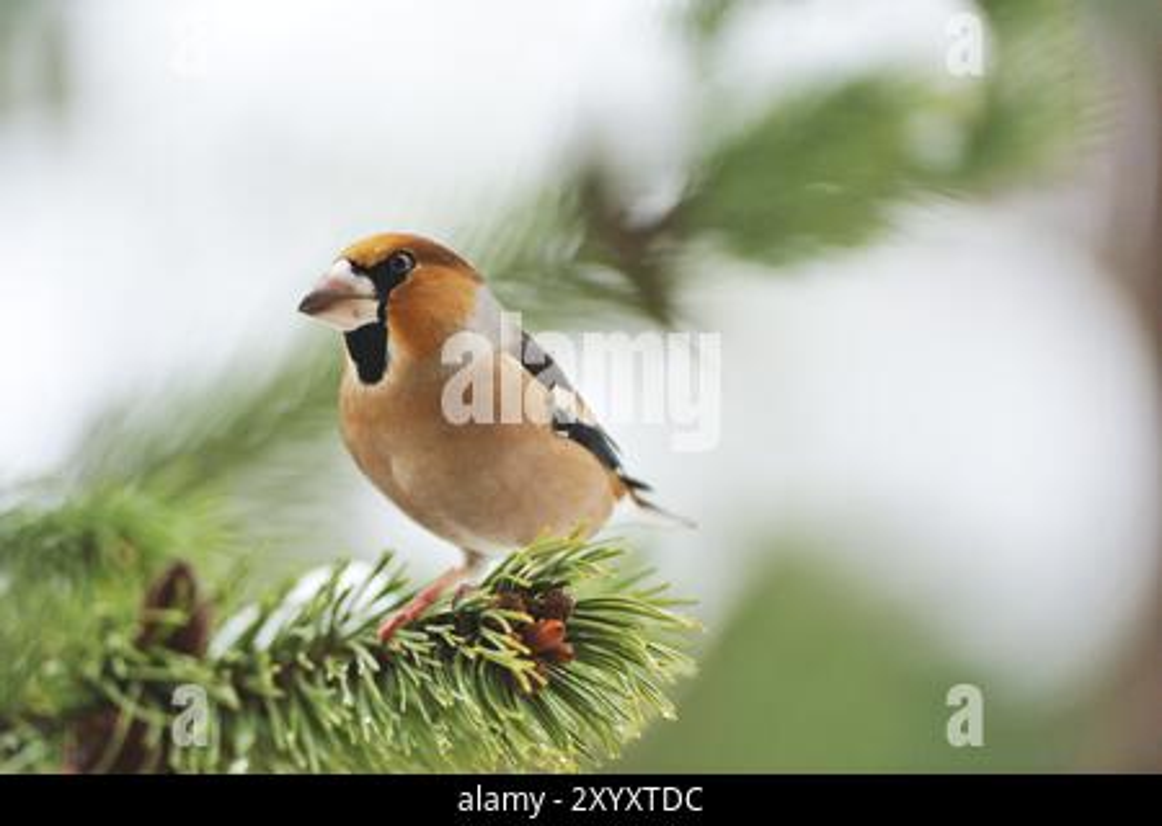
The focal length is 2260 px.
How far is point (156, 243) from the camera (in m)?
0.651
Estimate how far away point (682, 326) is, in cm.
59.6
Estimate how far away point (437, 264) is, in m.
0.544
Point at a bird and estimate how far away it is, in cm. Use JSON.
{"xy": [460, 409], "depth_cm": 52.8}
